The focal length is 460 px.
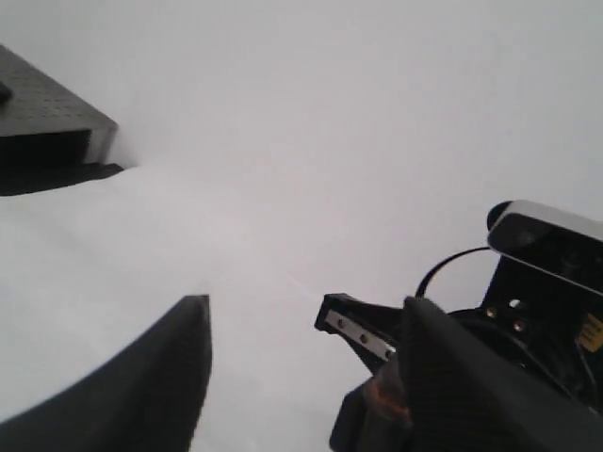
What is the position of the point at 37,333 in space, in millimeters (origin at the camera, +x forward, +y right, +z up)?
(470, -265, -128)

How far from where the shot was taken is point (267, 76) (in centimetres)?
65.9

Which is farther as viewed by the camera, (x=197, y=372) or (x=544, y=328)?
(x=544, y=328)

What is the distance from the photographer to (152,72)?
2.400 feet

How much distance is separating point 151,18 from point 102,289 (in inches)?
16.27

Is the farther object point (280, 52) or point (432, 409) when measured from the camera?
point (280, 52)

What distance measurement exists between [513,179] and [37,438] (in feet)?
1.927

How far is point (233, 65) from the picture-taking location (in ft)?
2.217

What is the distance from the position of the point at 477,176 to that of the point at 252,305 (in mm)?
340

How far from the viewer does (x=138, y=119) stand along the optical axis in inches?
30.07

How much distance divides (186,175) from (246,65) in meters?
0.208

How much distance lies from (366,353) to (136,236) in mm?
474

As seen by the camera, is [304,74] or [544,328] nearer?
[544,328]

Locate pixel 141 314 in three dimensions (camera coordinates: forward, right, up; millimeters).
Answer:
(547, -188, -127)

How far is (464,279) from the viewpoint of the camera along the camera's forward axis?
618 millimetres

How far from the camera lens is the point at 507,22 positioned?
1.743 feet

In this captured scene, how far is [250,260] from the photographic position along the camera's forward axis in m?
0.720

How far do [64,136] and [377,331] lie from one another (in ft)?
2.014

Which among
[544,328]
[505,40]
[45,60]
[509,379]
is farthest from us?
[45,60]

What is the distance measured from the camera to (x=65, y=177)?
701 mm

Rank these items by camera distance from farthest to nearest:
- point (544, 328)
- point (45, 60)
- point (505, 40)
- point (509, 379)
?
point (45, 60)
point (505, 40)
point (544, 328)
point (509, 379)

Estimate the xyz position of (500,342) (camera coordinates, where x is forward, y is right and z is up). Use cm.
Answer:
(23.3, 9.9, -6.8)

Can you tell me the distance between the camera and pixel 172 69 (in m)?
0.717
